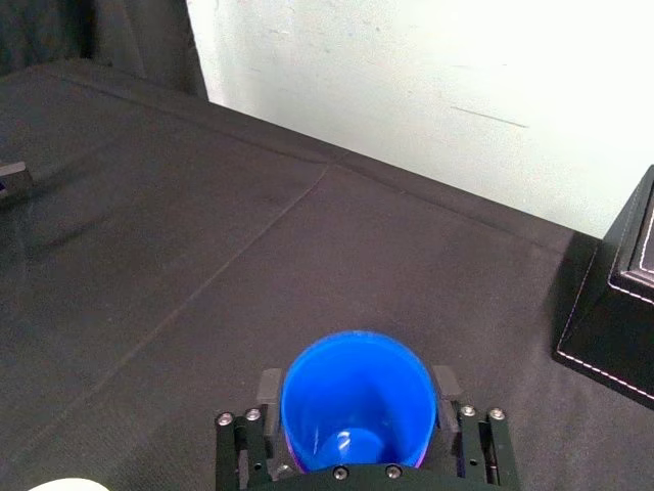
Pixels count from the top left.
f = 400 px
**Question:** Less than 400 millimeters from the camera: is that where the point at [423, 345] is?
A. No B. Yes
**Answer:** B. Yes

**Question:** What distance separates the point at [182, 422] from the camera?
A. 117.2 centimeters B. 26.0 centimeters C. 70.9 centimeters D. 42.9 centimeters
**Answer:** B. 26.0 centimeters

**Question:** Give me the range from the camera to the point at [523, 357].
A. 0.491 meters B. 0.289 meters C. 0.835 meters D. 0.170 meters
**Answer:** B. 0.289 meters

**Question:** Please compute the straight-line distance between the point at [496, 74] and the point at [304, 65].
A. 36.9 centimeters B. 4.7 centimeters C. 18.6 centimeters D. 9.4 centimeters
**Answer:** A. 36.9 centimeters

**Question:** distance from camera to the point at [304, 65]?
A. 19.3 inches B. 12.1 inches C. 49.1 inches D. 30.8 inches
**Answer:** D. 30.8 inches

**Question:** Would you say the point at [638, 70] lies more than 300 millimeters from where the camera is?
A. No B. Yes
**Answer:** B. Yes

